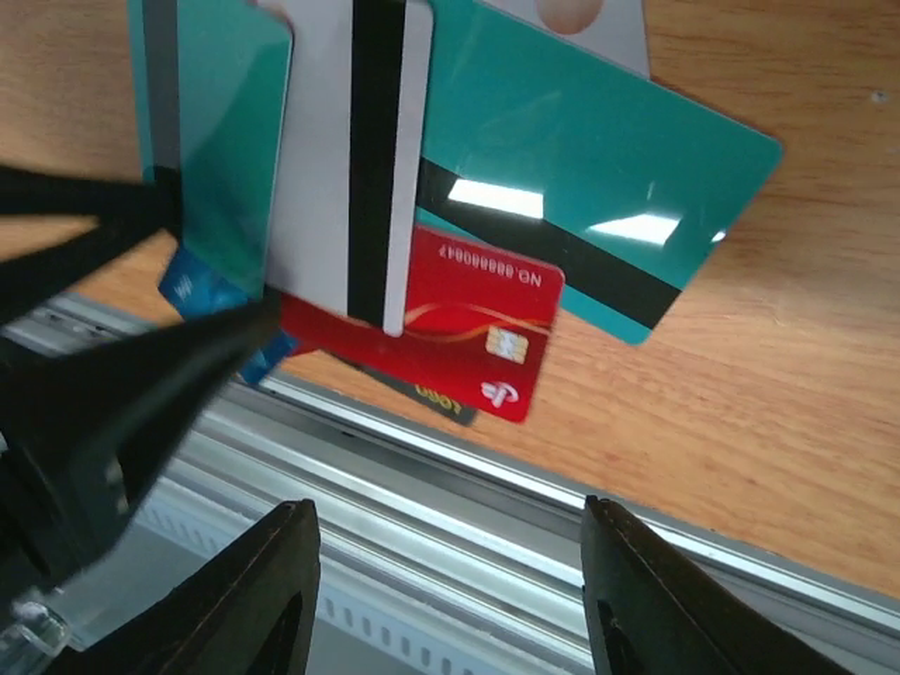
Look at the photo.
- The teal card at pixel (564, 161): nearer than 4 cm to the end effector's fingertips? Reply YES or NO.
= NO
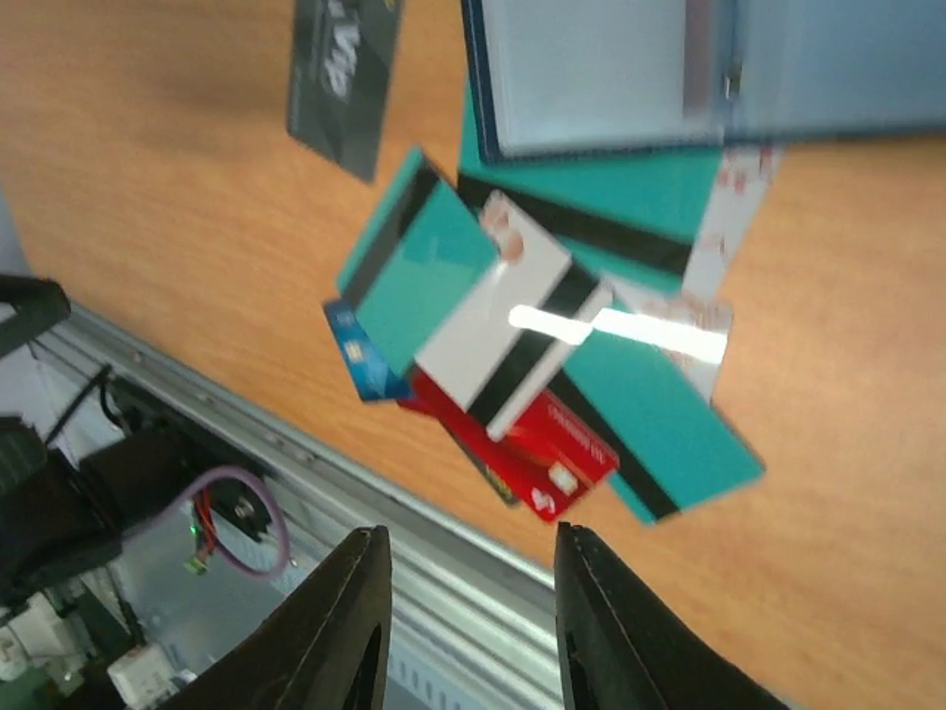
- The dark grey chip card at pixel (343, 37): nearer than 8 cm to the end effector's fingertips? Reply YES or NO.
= NO
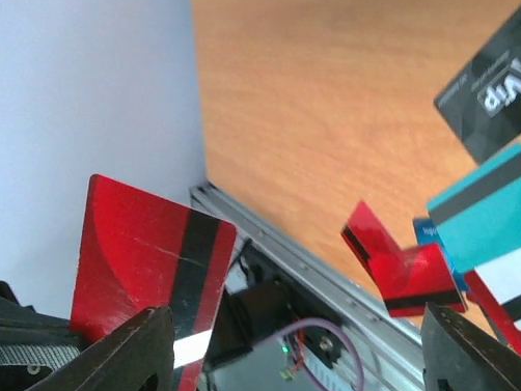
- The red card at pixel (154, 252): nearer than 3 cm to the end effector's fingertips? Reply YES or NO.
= NO
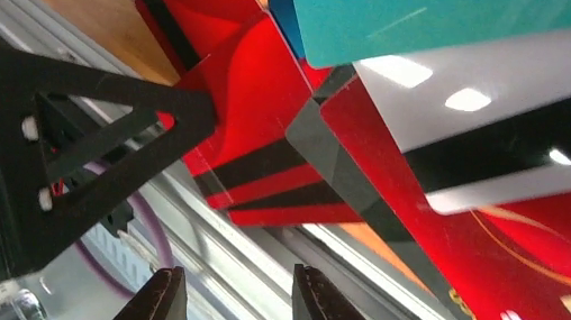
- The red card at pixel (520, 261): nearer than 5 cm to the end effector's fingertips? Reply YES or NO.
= NO
